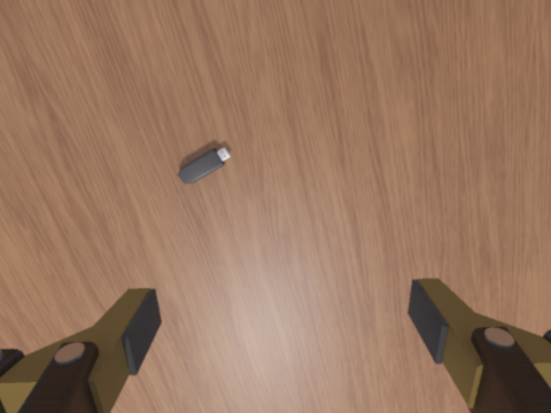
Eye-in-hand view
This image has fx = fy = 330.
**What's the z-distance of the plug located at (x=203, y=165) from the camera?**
Approximately 0.240m.

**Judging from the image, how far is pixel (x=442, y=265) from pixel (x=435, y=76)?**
It's about 0.149m.

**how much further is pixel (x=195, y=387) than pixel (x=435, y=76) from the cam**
Close to 0.103m.

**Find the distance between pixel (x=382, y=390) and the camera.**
I'd estimate 0.321m.

